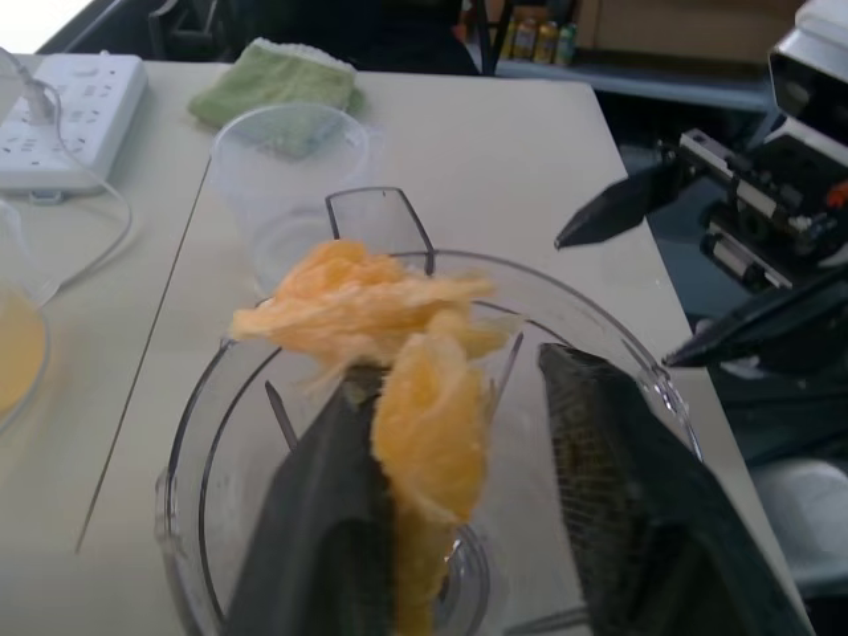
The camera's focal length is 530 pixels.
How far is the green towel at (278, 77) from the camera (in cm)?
51.1
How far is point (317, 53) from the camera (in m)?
0.533
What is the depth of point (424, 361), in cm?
7.3
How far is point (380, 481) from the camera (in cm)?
6.2
